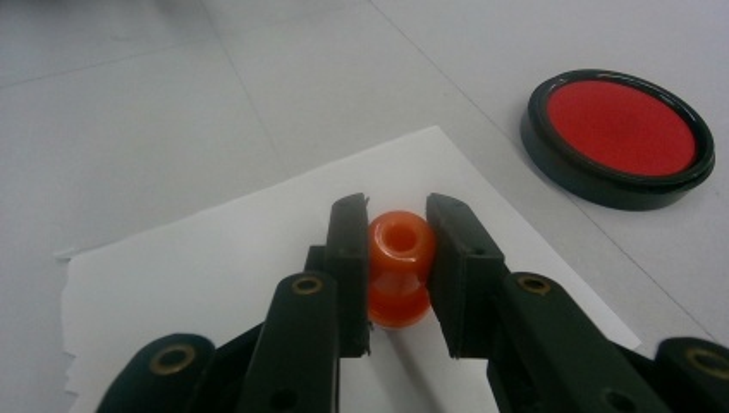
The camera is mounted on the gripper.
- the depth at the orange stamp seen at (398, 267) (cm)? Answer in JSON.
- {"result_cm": 8.8}
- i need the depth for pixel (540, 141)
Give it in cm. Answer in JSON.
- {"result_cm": 14.4}
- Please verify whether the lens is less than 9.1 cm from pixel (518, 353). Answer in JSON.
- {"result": true}
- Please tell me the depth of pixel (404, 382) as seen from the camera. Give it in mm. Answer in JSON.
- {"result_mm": 103}
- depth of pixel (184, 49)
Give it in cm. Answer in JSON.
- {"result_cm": 19.4}
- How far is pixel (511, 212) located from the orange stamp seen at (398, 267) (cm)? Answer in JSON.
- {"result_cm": 6.9}
